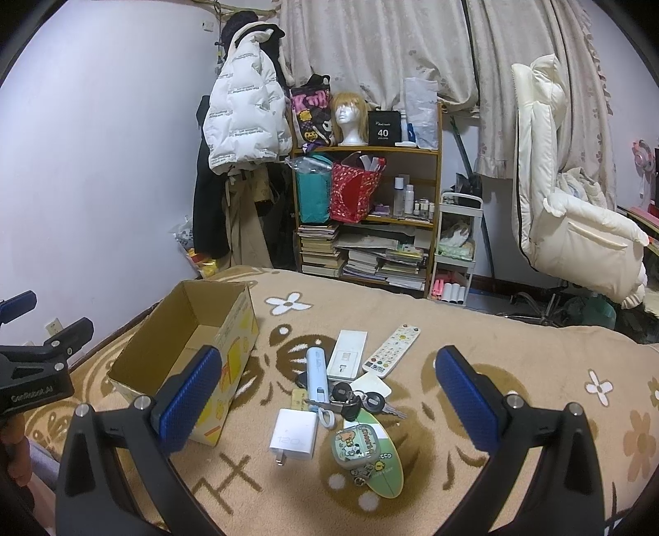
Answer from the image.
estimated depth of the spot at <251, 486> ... 21.7 centimeters.
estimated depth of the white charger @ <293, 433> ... 27.0 centimeters.
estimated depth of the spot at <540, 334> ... 41.0 centimeters.
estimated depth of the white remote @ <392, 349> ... 40.9 centimeters.
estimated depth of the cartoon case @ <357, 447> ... 24.6 centimeters.
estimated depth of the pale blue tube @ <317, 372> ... 35.9 centimeters.
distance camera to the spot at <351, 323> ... 49.3 centimeters.
